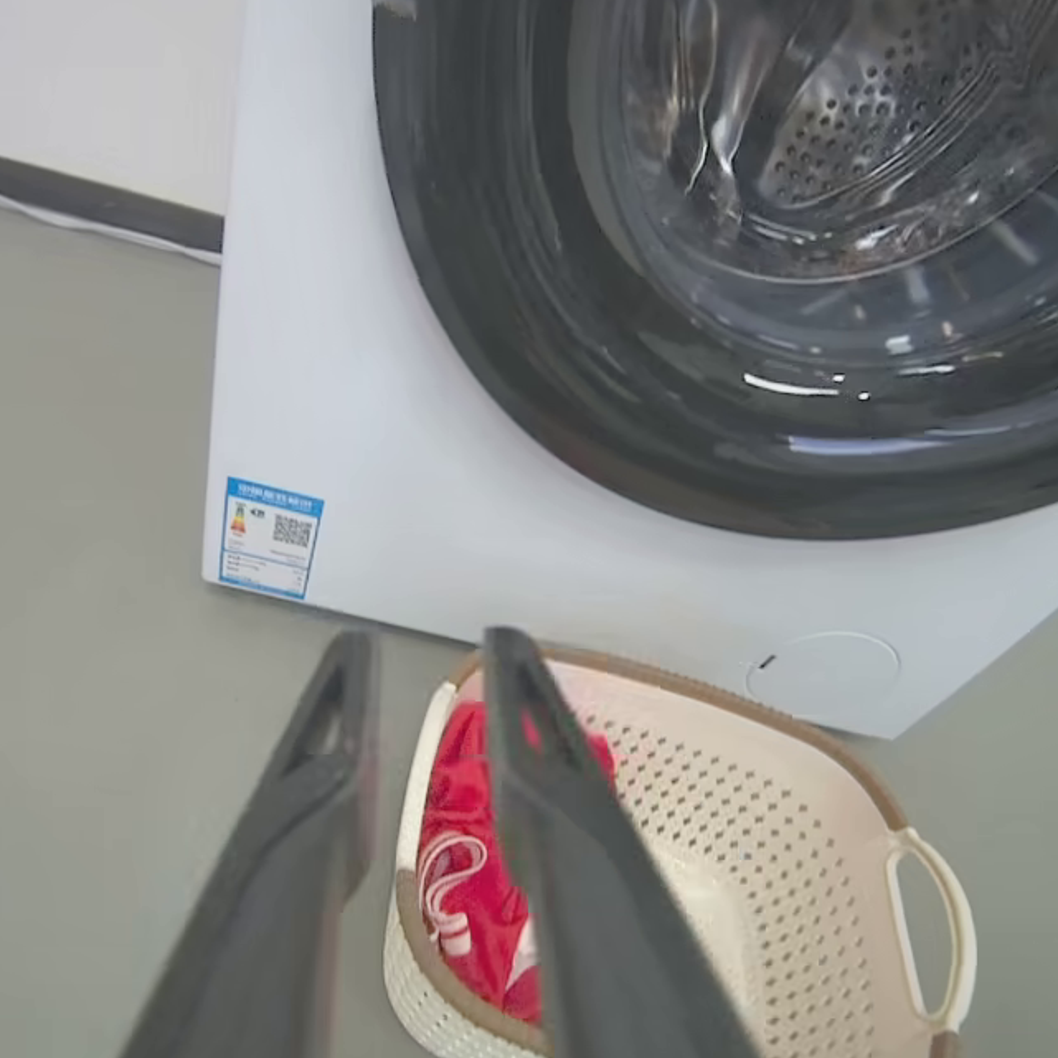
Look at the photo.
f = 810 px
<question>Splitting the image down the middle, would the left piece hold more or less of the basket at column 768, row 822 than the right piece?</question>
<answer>less</answer>
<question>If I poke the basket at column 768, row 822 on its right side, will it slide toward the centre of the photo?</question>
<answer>yes</answer>
